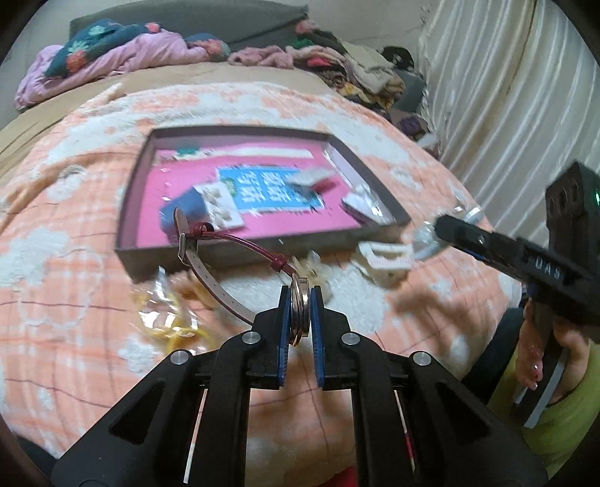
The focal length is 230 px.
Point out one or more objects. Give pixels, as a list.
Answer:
- pink-lined shallow box (264, 242)

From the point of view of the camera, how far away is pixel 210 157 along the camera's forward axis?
0.968ft

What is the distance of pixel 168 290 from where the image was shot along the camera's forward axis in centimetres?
14.8

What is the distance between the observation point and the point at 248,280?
196 mm

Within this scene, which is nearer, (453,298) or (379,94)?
(453,298)

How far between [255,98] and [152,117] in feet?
1.017

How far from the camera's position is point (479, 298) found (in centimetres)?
26.0

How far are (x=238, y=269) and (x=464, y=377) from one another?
0.896 feet

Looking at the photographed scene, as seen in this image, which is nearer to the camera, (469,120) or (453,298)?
(453,298)

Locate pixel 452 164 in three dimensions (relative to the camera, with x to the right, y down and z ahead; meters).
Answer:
(1.114, -0.538, 1.348)

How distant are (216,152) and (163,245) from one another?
0.695ft

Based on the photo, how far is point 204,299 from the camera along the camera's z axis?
0.534ft

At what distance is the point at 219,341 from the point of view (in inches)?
5.96

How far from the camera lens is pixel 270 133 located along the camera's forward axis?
0.343 m

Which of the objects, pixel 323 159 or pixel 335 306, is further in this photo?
pixel 323 159

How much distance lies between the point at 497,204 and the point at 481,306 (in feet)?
4.512

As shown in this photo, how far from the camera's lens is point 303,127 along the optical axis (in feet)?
1.528

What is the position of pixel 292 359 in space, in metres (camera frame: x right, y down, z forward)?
(-0.006, 0.094, 0.161)
